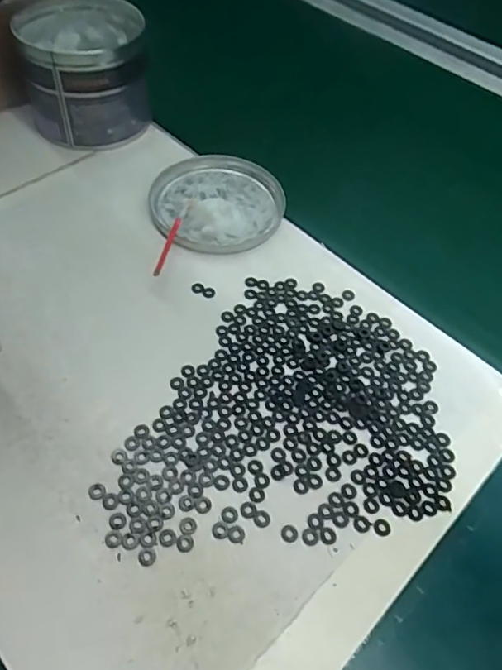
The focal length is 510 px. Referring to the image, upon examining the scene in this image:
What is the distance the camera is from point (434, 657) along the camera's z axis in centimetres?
29.7

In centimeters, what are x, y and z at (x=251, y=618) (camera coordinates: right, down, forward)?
(0.0, 16.4, 29.5)

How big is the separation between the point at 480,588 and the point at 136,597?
208 mm

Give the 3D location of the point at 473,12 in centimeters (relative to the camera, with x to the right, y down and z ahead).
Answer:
(48.7, -70.8, 113.9)

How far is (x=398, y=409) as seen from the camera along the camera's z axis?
0.39 meters

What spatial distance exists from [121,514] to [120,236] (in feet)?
0.82

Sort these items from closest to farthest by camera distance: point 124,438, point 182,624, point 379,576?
point 182,624 → point 379,576 → point 124,438

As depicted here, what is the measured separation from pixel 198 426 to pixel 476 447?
0.20m

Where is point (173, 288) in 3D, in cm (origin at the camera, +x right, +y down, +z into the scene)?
(-6.7, -4.0, 42.9)

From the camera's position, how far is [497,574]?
1.064 feet

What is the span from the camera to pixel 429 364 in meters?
0.41

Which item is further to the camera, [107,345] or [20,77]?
[20,77]

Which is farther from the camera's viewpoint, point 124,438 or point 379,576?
point 124,438

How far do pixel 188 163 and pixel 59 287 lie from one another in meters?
0.19

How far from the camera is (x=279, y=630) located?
0.957 feet

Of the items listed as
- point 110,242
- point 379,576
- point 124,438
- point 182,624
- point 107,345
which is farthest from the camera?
point 110,242

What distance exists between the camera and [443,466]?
362 mm

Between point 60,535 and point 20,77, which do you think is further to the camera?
point 20,77

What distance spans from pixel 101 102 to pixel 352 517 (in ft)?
1.41

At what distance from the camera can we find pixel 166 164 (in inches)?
20.32

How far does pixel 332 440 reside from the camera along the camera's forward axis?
0.37 metres

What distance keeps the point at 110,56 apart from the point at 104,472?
0.37 meters

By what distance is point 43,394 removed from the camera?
363mm
